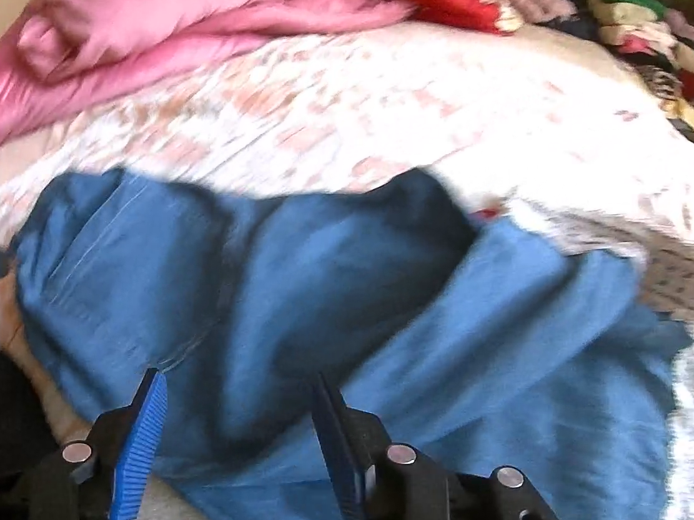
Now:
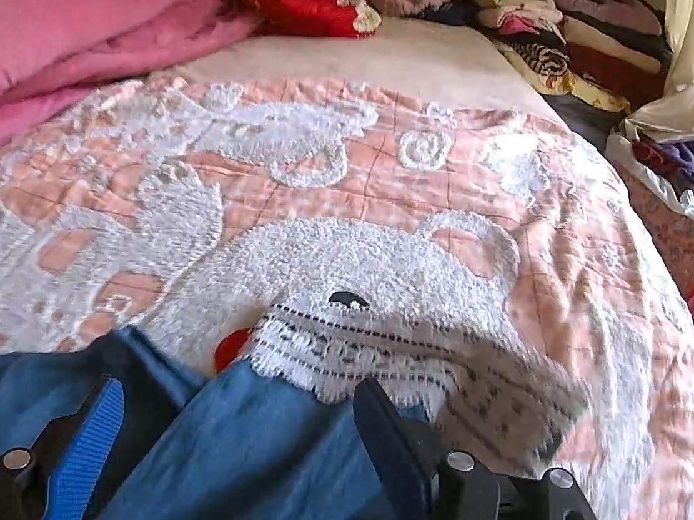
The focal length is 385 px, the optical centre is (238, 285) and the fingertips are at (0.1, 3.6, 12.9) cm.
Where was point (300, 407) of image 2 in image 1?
[556, 253]
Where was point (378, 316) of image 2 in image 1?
[588, 210]
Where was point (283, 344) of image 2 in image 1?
[530, 215]
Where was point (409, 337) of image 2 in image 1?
[612, 225]
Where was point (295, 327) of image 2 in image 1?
[534, 208]
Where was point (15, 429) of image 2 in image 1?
[307, 246]
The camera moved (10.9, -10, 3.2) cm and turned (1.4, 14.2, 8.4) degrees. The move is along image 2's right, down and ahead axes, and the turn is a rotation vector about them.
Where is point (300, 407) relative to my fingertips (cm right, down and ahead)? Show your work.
In image 1: (556, 253)
Lens distortion: too large to triangulate
Estimated depth ≈ 18.3 cm
Right of the camera ≈ 3.1 cm
Down from the camera ≈ 6.1 cm
Offset = (right, down, depth) − fingertips = (3.1, 6.1, 18.3) − (0.1, 3.6, 12.9) = (3.0, 2.5, 5.4) cm
If I closed now, would that point be between the fingertips? no
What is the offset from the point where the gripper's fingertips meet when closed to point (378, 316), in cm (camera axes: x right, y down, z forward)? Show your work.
In image 1: (588, 210)
Lens distortion: too large to triangulate
Estimated depth ≈ 21.4 cm
Right of the camera ≈ 8.2 cm
Down from the camera ≈ 1.9 cm
Offset = (right, down, depth) − fingertips = (8.2, 1.9, 21.4) − (0.1, 3.6, 12.9) = (8.1, -1.7, 8.5) cm
If I closed now, would that point be between the fingertips? no
